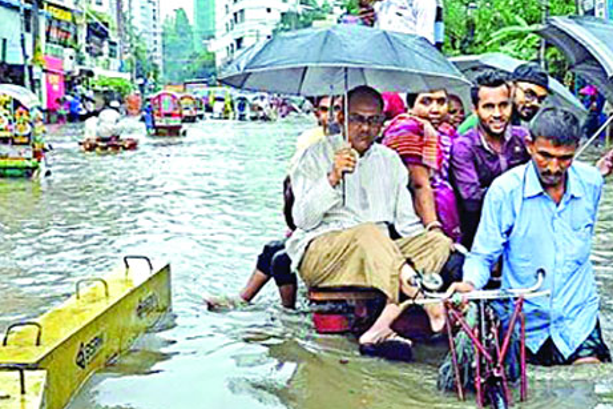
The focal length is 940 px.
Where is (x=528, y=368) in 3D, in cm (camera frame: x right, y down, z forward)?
(122, 90, 524)

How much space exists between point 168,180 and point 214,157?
5903 millimetres

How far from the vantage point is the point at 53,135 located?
1359 inches

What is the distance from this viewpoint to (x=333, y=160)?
592cm

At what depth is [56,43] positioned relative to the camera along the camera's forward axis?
50.4m

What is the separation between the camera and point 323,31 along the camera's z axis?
5.80m

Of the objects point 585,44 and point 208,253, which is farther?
point 208,253

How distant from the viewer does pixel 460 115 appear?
25.2 feet

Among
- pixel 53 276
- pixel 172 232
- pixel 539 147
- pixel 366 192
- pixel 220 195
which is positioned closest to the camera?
pixel 539 147

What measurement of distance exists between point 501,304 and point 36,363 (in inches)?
94.5

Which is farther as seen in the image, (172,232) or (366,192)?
(172,232)

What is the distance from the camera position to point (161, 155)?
2369cm

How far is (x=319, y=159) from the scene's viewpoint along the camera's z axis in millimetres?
6088

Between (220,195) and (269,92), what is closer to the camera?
(269,92)

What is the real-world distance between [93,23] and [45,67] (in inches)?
717

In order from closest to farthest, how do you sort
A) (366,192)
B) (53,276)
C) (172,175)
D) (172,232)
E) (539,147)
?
(539,147) → (366,192) → (53,276) → (172,232) → (172,175)

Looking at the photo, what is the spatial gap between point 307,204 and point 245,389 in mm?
1267

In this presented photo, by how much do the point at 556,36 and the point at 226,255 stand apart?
15.0 feet

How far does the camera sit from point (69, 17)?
52.9 meters

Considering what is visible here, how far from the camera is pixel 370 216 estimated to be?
19.8 feet

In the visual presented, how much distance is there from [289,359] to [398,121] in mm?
1772

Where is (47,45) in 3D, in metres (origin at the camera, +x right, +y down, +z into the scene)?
(-13.36, -8.16, 48.15)

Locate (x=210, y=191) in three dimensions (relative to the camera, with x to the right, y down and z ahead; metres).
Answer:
(-1.56, -0.22, 15.37)
